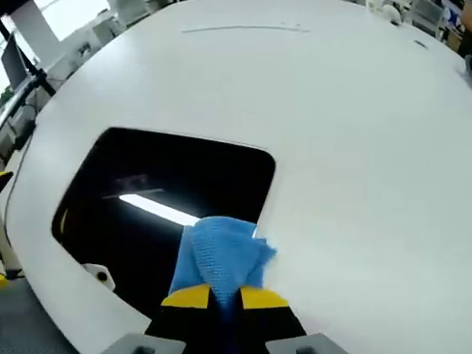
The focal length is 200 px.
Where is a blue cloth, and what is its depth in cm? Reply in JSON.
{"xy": [221, 255], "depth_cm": 10.5}
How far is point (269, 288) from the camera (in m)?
0.124
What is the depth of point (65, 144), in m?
0.270
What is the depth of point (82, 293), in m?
0.151
